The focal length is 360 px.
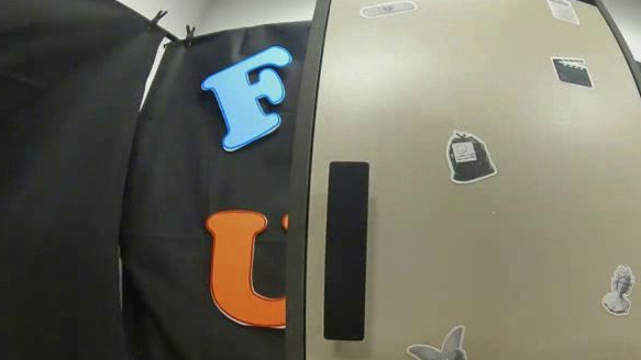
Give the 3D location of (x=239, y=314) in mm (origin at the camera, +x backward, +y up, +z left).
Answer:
(-745, -341, 198)

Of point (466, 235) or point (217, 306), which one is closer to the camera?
point (466, 235)

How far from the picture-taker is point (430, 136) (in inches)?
11.10

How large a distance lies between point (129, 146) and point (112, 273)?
386 millimetres

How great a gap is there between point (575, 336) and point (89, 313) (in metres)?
0.92

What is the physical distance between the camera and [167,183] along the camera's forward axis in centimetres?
89.1

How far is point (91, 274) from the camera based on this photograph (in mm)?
698

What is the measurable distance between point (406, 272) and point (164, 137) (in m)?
0.89

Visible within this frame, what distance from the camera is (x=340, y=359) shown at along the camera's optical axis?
240 millimetres

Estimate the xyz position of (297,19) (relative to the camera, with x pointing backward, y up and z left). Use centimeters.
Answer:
(-105.4, 61.1, 9.5)

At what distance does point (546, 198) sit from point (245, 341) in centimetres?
72.2

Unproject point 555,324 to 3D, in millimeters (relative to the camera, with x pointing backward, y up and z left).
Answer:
(-213, -123, -189)

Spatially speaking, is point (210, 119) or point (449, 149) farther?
point (210, 119)

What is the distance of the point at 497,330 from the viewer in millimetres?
222

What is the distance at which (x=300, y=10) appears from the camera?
1.07 metres

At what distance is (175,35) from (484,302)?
1276 millimetres

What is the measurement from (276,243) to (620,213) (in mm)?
689

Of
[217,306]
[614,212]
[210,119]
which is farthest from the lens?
[210,119]

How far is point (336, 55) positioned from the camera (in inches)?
12.95

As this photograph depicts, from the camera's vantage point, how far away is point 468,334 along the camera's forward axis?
8.92 inches

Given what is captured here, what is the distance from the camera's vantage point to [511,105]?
0.28 m

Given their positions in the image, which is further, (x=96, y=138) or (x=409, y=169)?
(x=96, y=138)

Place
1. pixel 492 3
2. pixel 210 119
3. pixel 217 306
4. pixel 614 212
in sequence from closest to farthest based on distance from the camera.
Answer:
1. pixel 614 212
2. pixel 492 3
3. pixel 217 306
4. pixel 210 119
